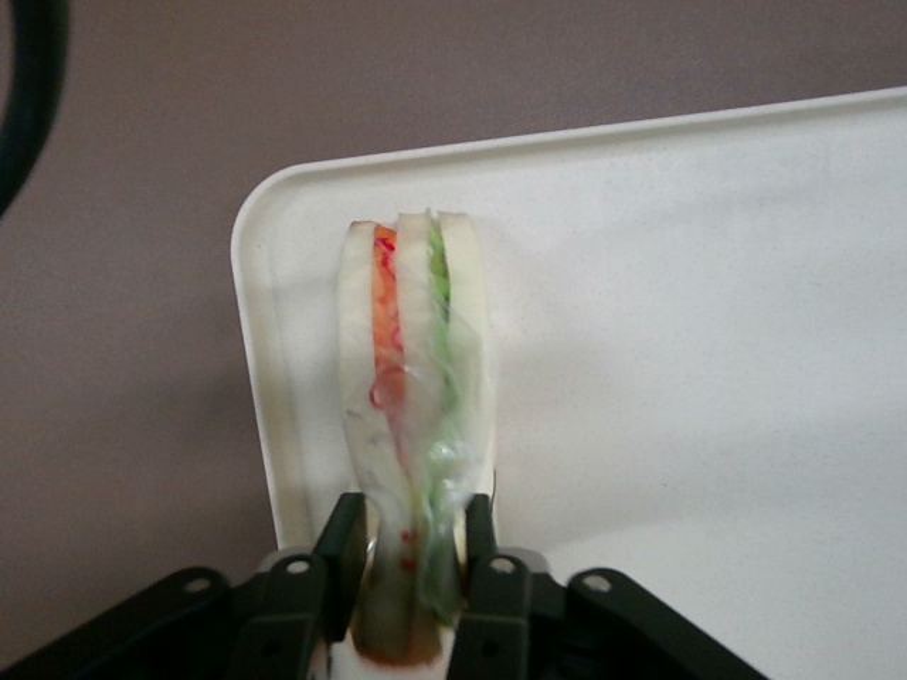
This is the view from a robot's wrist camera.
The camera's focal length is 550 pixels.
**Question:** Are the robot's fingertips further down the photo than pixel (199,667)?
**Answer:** no

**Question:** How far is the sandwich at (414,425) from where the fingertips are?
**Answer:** approx. 35 mm

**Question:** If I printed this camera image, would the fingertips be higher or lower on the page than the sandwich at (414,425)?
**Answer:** lower

